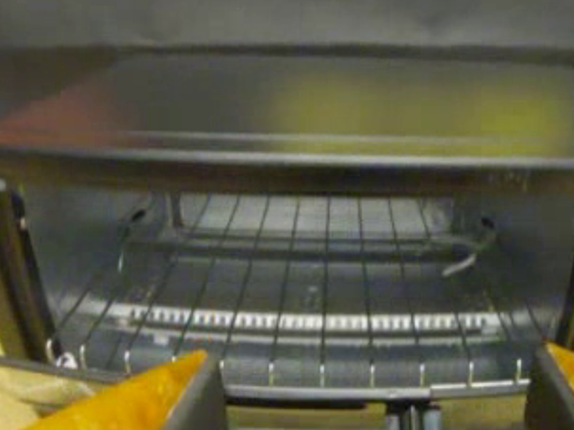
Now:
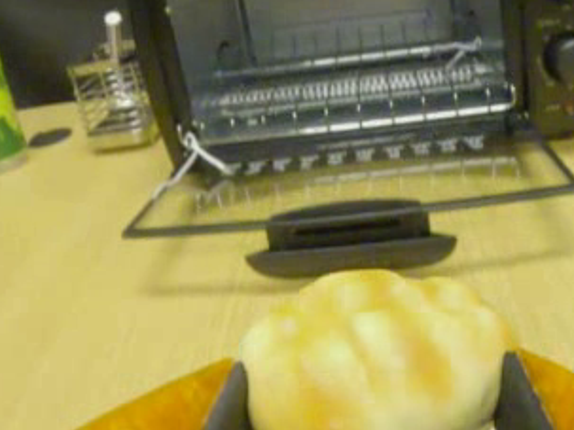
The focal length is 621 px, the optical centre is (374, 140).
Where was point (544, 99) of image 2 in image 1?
out of view
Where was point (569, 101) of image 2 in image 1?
out of view
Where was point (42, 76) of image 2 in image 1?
out of view
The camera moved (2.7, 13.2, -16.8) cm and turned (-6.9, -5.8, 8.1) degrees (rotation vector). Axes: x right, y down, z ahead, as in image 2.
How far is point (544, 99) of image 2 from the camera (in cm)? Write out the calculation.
Match in image 1: out of view, so can't triangulate
Estimated depth: about 42.3 cm
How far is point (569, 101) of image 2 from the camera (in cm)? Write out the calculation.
Match in image 1: out of view, so can't triangulate
Estimated depth: about 42.5 cm
